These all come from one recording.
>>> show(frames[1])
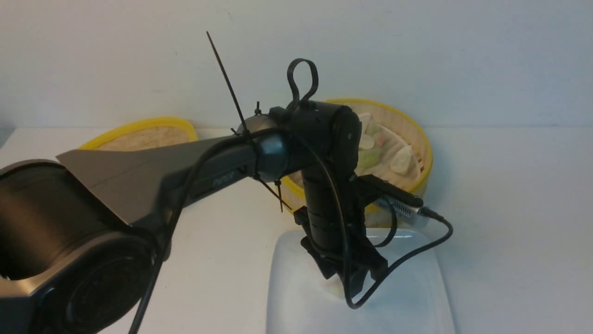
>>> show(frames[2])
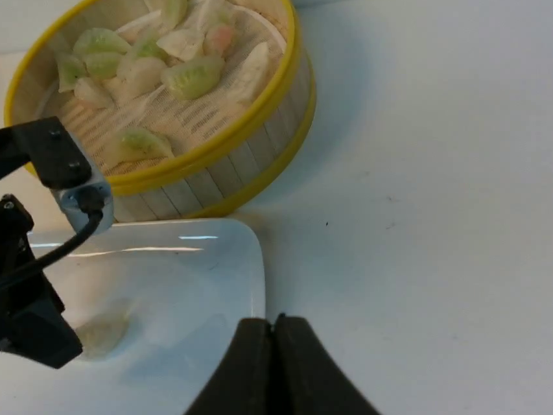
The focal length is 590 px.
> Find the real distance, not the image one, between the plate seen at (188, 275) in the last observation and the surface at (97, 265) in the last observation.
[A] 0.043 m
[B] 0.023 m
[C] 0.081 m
C
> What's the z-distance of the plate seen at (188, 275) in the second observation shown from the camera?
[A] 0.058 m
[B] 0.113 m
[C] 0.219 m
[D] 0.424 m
D
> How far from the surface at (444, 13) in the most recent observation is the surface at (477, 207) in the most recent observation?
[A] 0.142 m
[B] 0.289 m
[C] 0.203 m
C
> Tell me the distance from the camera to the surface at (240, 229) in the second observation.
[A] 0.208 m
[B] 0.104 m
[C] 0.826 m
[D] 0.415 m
D
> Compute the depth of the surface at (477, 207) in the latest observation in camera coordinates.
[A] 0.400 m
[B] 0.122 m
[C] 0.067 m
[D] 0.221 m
A
